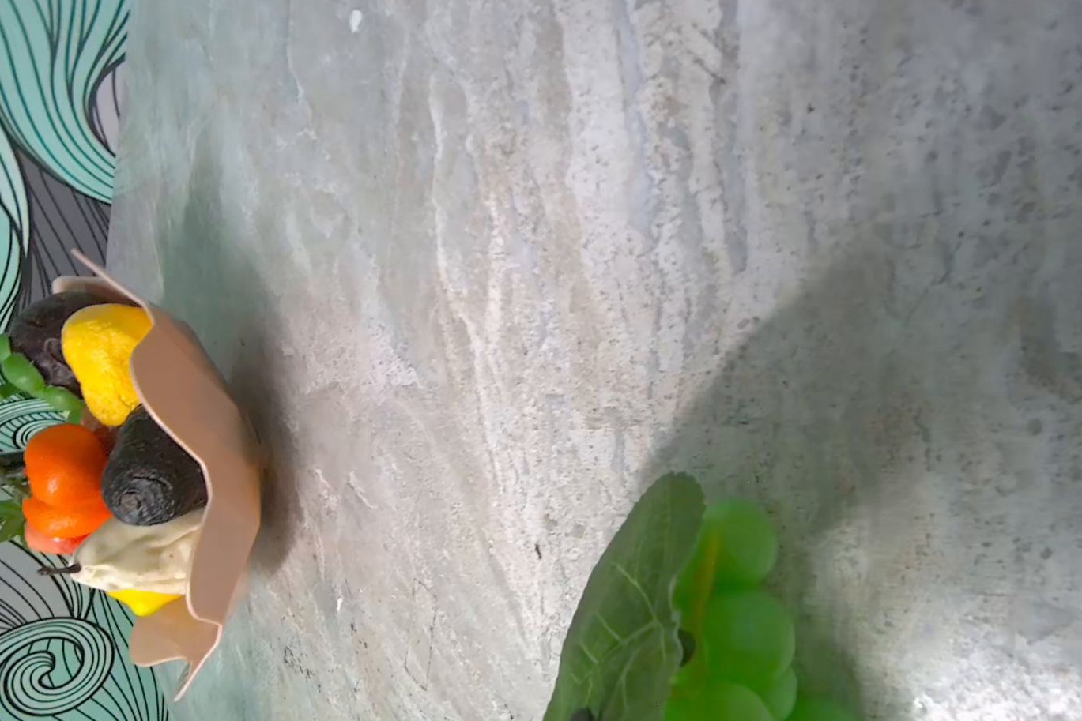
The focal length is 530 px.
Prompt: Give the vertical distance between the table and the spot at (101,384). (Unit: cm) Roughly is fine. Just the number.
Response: 7

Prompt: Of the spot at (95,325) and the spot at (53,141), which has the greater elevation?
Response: spot at (95,325)

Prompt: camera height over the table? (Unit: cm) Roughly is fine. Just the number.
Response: 13

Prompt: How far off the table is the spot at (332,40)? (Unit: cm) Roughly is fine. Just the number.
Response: 0

